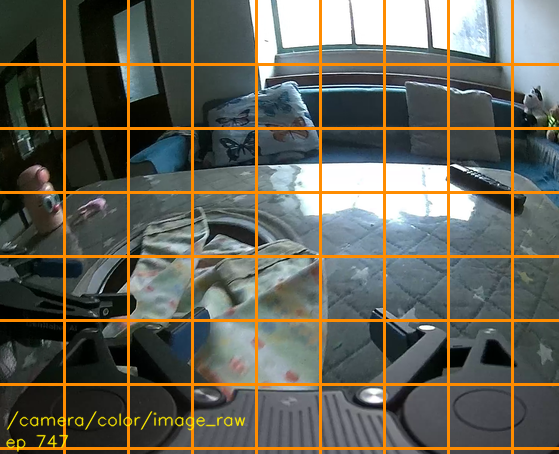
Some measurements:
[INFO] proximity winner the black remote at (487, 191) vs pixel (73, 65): The black remote at (487, 191).
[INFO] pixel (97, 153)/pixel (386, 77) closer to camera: Pixel (386, 77).
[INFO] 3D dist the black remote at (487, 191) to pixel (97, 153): 3.00 m.
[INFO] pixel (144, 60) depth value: 2.16 m.
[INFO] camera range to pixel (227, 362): 0.15 m.
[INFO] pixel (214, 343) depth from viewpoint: 0.17 m.
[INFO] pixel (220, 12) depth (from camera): 1.57 m.
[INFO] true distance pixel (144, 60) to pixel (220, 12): 1.04 m.
